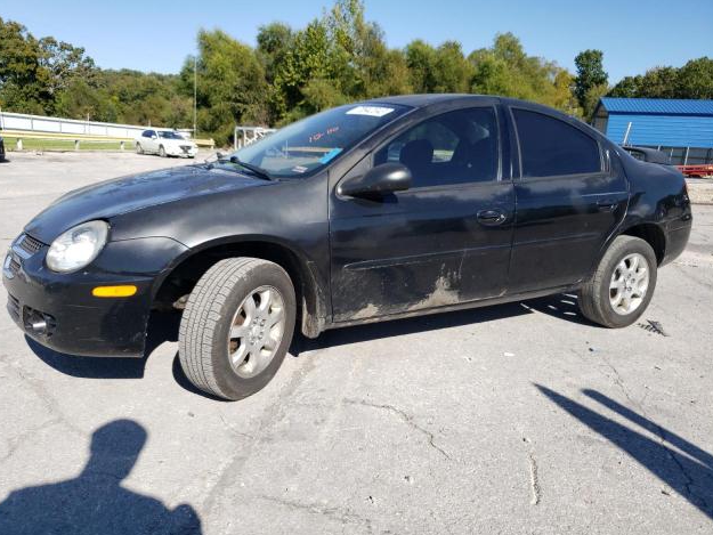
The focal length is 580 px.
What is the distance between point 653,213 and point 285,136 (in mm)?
2905

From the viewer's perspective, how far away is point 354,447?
2.75 metres

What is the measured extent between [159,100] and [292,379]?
7615 cm

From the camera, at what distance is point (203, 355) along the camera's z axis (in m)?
2.92

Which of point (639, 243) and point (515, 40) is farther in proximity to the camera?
point (515, 40)

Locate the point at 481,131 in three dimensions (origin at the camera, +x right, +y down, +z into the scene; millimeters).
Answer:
(831, -899, 3874)

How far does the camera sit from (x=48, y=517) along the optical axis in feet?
7.13

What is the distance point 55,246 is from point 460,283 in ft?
7.63

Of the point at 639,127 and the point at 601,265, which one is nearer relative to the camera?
the point at 601,265

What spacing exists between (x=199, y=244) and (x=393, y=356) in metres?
1.57

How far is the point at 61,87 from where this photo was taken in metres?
63.6

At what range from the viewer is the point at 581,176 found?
4.21 meters

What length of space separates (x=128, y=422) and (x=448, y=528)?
163 centimetres

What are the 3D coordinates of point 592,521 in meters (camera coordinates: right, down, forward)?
(0.94, 1.01, 2.32)

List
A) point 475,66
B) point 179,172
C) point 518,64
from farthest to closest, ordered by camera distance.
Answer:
point 518,64 → point 475,66 → point 179,172

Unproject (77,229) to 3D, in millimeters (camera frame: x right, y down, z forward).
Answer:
(-1393, -187, 2903)

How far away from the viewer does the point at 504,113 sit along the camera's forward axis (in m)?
3.97

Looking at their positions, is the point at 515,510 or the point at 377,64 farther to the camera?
the point at 377,64

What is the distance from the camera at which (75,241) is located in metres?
2.86

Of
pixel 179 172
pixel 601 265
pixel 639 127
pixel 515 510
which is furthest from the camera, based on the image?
pixel 639 127

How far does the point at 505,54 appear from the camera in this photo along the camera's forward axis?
2419 inches

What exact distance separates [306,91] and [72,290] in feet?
146

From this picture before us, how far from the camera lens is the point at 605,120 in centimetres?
4379
